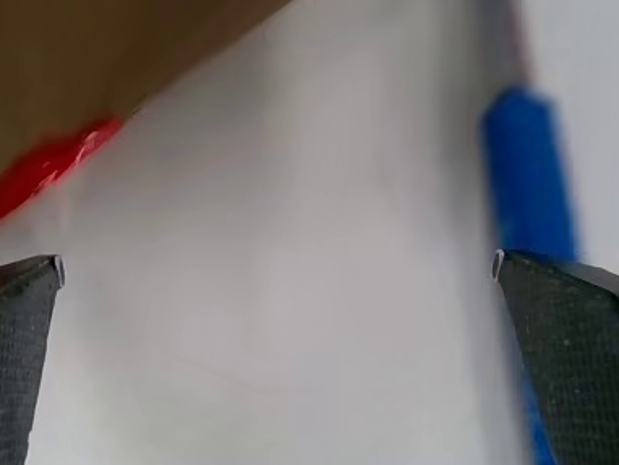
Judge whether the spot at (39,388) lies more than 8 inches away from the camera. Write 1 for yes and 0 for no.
0
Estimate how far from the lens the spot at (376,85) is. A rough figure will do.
Estimated at 4 inches.
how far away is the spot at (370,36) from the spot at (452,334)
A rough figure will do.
It's about 2 inches.
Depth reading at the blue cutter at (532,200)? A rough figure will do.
5 inches, roughly.
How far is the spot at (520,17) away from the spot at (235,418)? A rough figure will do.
Somewhere around 3 inches.
